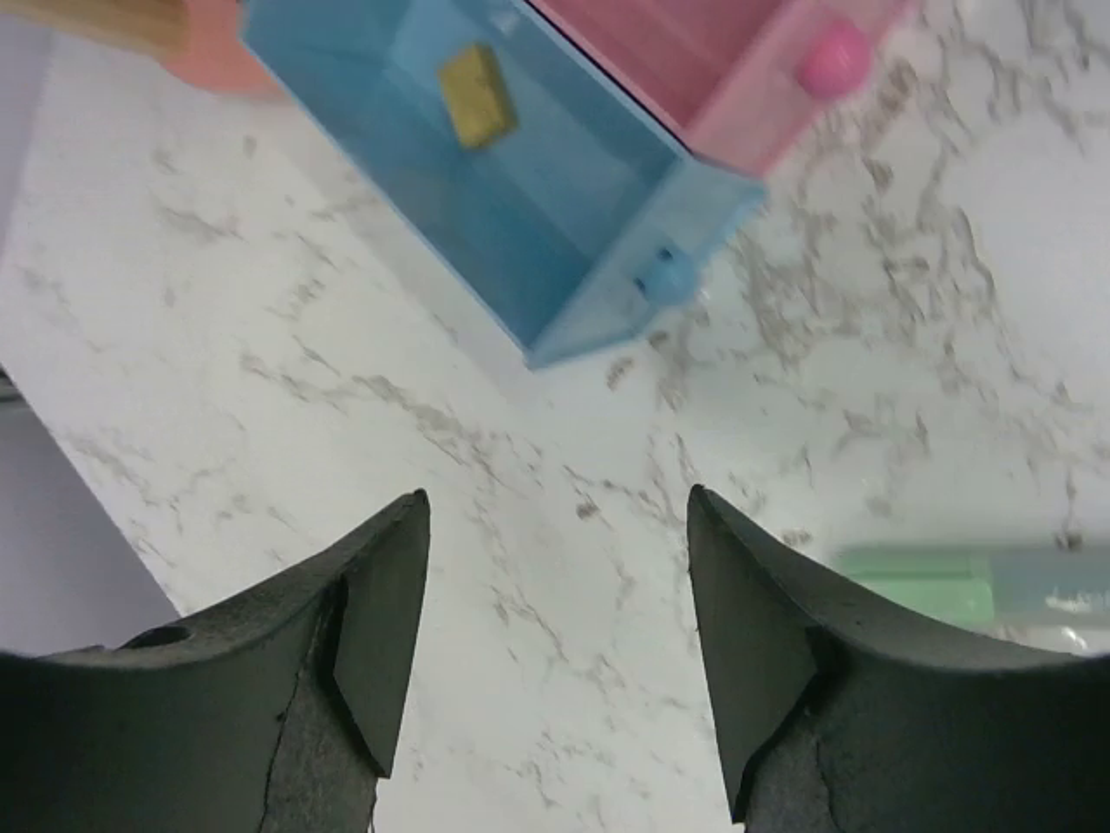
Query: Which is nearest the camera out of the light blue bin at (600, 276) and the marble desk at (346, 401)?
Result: The light blue bin
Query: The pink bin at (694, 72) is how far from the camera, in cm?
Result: 23.4 cm
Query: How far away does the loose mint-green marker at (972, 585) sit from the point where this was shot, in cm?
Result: 20.9 cm
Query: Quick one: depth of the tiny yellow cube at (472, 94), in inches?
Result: 10.2 in
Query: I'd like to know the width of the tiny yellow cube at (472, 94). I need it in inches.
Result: 1.0 in
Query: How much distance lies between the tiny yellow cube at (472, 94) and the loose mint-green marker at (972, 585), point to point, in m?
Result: 0.244 m
